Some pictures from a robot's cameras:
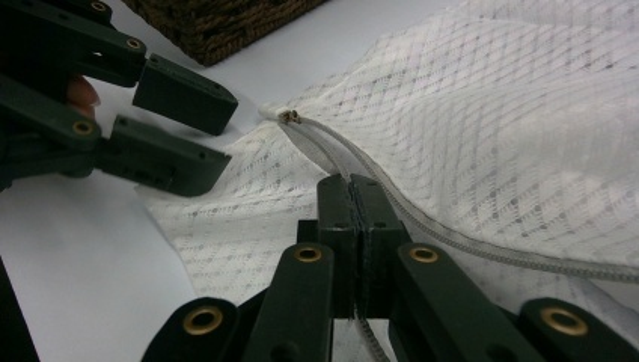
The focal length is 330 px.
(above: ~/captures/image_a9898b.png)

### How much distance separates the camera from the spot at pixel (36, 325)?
118mm

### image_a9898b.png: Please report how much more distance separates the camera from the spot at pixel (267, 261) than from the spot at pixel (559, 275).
20mm

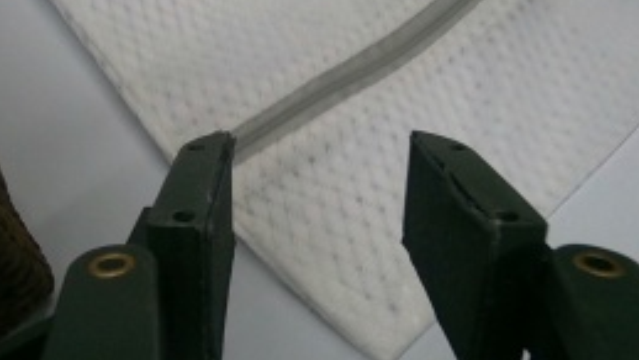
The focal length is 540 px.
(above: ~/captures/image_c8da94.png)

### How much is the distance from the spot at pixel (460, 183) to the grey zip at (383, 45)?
118mm

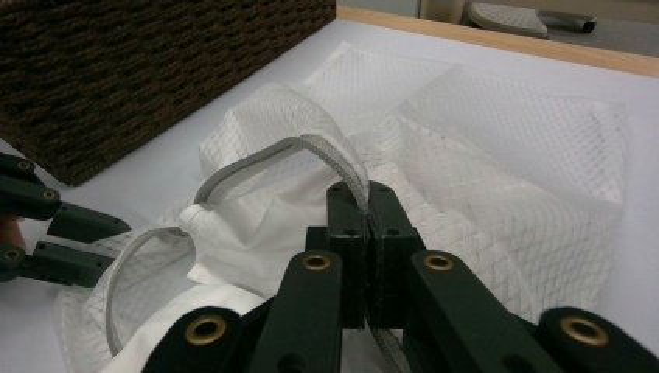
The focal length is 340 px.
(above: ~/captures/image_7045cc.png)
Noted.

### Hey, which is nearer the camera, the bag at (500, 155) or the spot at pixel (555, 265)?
The spot at pixel (555, 265)

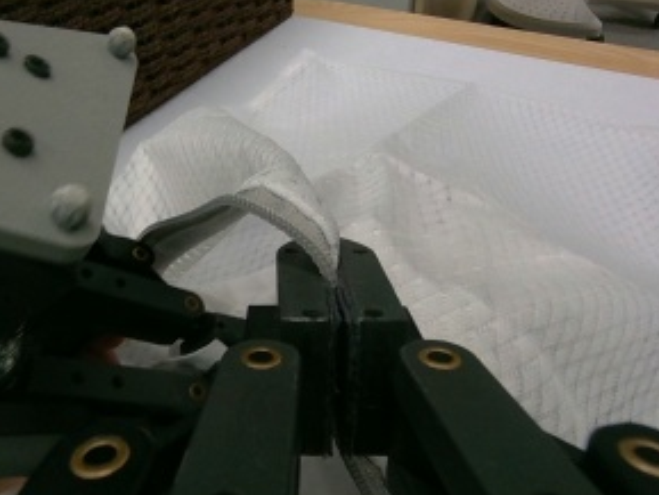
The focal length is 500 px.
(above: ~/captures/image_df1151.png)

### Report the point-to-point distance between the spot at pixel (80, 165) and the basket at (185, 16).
325mm

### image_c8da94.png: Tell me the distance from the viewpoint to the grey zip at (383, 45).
192mm

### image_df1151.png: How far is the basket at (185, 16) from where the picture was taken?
338mm

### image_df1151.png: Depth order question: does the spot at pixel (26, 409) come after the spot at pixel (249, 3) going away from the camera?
No

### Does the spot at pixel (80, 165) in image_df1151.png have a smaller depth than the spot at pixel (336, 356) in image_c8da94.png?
Yes

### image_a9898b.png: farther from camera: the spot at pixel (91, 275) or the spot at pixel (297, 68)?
The spot at pixel (297, 68)

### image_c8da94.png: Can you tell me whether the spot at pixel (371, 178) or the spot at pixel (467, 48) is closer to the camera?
The spot at pixel (371, 178)

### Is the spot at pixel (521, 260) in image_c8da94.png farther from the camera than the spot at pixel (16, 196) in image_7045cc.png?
No

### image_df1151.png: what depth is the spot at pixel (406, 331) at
101mm

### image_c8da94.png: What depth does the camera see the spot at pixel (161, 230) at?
69mm

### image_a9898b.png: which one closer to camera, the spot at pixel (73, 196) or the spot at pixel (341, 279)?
The spot at pixel (341, 279)

